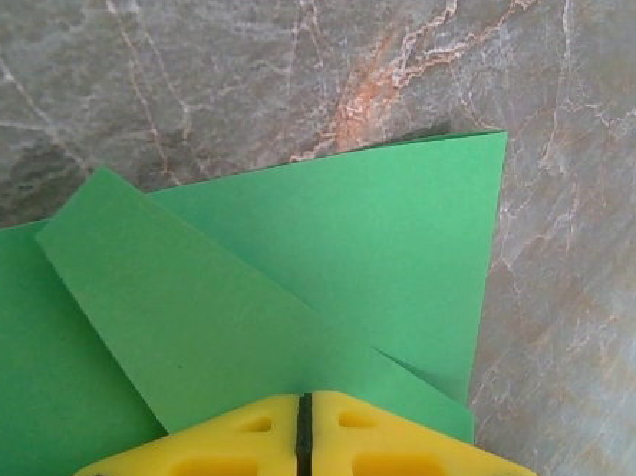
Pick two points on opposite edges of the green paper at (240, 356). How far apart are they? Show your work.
Actual size: about 2.1 cm
Opposite edges: (196, 423), (285, 291)
Size in pixels = sqrt((285 - 196)^2 + (423 - 291)^2) = 159 px
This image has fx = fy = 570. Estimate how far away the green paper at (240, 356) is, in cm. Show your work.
Depth = focal length * actual size / size in pixels = 570 * 2.1 / 159 = 7.5 cm
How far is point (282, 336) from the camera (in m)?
0.081
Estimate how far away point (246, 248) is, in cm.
7.6
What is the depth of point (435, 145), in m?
0.096
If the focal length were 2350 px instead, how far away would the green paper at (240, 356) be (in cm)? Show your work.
Depth = focal length * actual size / size in pixels = 2350 * 2.1 / 159 = 31.0 cm
